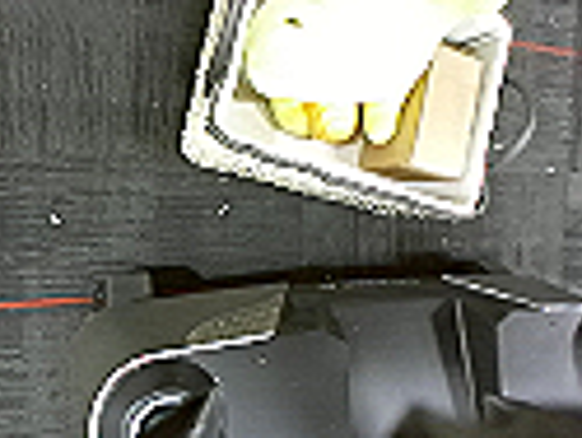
larger camera distance the surface at (142, 351) or the surface at (370, 165): surface at (370, 165)
further back: the surface at (537, 198) or the small woven basket located at (342, 109): surface at (537, 198)
Euclidean the small woven basket located at (342, 109)–the dark carpet floor located at (30, 235) (cm): 44
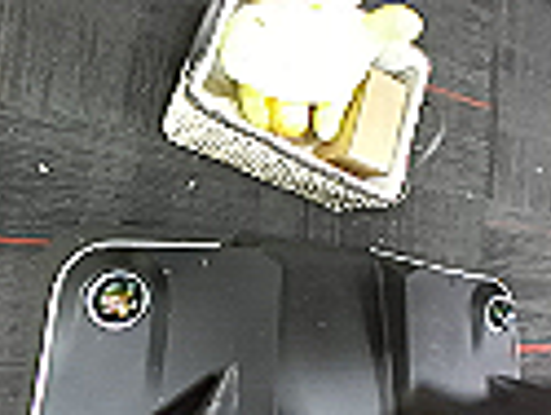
larger camera distance the surface at (509, 183) or the dark grey carpet floor located at (19, 134): surface at (509, 183)
further back: the surface at (99, 364) or the basket located at (284, 165): basket located at (284, 165)
Euclidean the basket located at (284, 165)–the dark grey carpet floor located at (19, 134) (cm): 39
